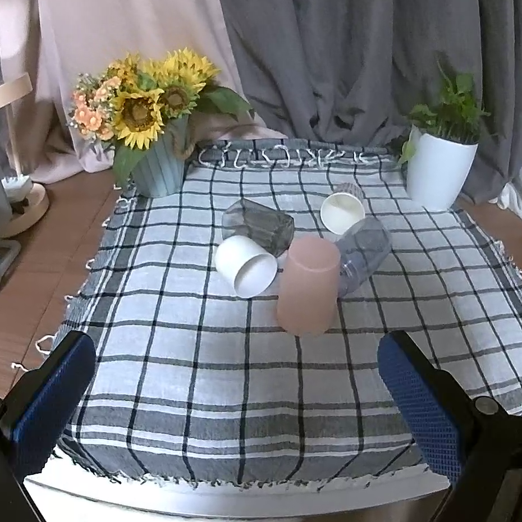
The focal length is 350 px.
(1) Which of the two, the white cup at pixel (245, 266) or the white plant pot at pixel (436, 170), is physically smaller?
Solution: the white cup
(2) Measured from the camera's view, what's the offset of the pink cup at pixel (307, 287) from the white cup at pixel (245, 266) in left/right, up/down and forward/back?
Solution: right 6.3 centimeters / down 1.5 centimeters / back 8.5 centimeters
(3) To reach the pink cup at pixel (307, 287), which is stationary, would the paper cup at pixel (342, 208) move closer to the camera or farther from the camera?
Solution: closer
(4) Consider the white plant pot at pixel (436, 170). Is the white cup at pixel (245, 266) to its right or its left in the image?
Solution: left
